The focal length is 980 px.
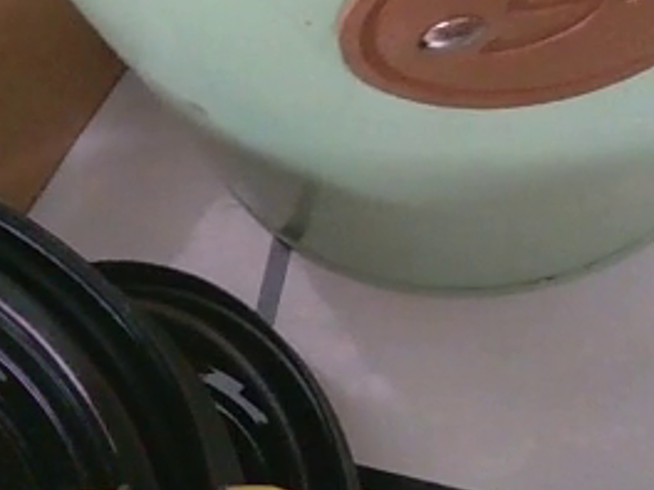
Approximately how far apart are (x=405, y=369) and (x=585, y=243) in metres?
0.035

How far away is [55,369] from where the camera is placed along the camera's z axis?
90mm

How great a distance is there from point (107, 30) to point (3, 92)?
0.063m

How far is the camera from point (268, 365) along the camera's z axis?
0.136 metres

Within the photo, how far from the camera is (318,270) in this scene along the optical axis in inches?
6.94

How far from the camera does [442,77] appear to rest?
10.0 centimetres

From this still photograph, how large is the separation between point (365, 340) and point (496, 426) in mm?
25

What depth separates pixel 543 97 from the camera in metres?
0.108

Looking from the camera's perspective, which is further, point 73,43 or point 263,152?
point 73,43

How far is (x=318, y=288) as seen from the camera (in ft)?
0.575

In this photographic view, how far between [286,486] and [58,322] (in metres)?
0.055

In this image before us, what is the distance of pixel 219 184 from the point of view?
18.6cm

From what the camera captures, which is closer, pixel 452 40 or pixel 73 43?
pixel 452 40

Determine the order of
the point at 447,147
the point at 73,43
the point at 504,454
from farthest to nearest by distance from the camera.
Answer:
1. the point at 73,43
2. the point at 504,454
3. the point at 447,147

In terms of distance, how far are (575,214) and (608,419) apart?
0.035m

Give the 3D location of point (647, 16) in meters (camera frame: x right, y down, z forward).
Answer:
(0.031, -0.023, 0.101)

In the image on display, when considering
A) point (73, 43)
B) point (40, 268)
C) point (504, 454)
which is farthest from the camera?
point (73, 43)

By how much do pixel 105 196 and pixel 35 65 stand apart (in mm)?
31

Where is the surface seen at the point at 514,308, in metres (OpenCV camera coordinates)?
(0.030, 0.010, 0.167)

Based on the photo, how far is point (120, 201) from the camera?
0.190 meters

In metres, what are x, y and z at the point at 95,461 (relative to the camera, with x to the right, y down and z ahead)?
(-0.022, 0.020, 0.090)

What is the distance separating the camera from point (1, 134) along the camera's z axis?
175 mm

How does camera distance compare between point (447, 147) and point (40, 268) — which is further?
point (447, 147)
